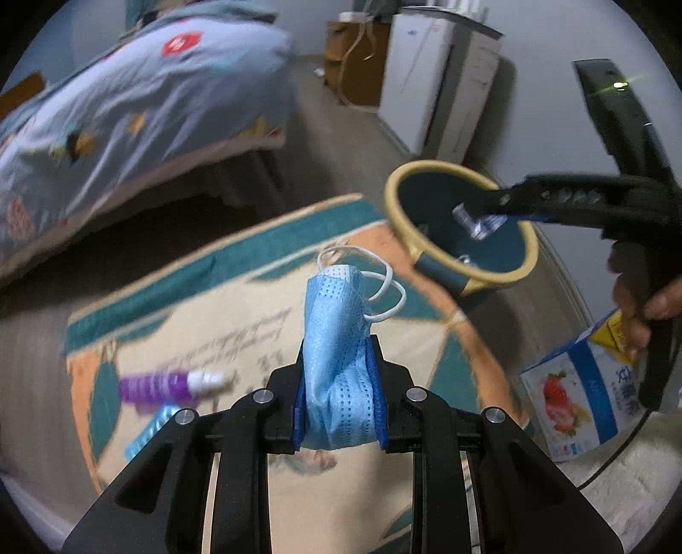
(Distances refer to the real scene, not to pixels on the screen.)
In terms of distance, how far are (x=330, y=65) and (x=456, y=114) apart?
959 millimetres

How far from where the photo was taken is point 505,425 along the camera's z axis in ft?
0.19

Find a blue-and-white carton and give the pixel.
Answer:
(588,392)

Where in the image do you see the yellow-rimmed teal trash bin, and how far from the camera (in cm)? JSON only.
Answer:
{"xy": [426, 247], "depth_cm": 29.9}

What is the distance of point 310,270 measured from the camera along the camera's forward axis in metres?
0.31

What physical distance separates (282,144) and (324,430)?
42.8 cm

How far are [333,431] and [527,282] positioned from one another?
776 millimetres

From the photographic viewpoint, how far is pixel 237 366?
0.803ft

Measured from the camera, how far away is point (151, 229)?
63.1 cm

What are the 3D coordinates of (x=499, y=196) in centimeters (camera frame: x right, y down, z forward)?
(9.7, -5.2, 13.4)

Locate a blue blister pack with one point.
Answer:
(149, 431)

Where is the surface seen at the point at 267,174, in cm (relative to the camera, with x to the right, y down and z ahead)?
(-16.1, -23.3, 52.2)

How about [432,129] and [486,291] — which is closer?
[486,291]

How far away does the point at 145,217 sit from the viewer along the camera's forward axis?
65.5 centimetres

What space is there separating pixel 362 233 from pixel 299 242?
0.276 feet

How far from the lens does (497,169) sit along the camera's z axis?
0.78 metres

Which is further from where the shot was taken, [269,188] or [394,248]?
[269,188]

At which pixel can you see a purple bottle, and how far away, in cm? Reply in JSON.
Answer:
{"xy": [158, 386], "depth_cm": 19.5}

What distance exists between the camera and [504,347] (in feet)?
1.70

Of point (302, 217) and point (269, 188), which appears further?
point (269, 188)

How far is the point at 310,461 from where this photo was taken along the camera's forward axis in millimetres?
200

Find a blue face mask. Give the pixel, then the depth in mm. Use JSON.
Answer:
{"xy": [337, 337], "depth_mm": 100}
